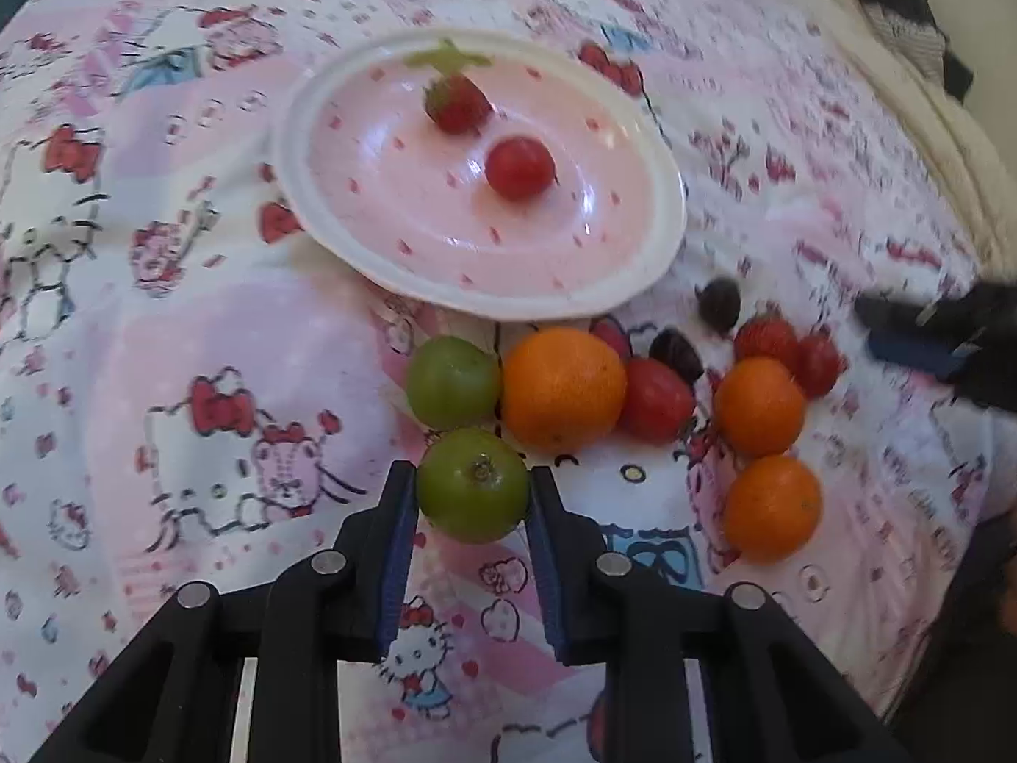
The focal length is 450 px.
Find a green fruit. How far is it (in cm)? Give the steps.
Position in the image: (474, 485)
Endpoints: (431, 445), (513, 528)
Apparent span = sqrt((513 - 431)^2 + (528 - 445)^2) = 117 px
Actual span ≈ 2.9 cm
Depth = focal length * actual span / apparent span = 450 * 2.9 / 117 = 11.2 cm
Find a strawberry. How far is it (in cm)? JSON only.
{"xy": [457, 103], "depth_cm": 19.8}
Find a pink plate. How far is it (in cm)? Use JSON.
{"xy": [613, 274], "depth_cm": 18.3}
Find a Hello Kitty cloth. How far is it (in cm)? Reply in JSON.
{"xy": [209, 333], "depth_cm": 14.0}
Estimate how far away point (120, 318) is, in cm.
13.6
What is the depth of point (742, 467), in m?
0.158
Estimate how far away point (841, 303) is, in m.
0.206
